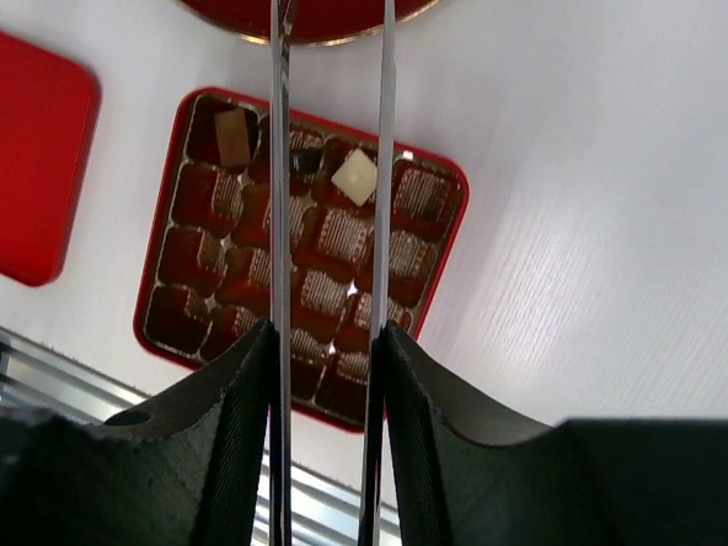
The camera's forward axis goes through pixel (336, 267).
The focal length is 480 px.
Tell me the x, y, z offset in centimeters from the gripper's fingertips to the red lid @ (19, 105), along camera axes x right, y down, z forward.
(-24.5, -14.4, 22.2)
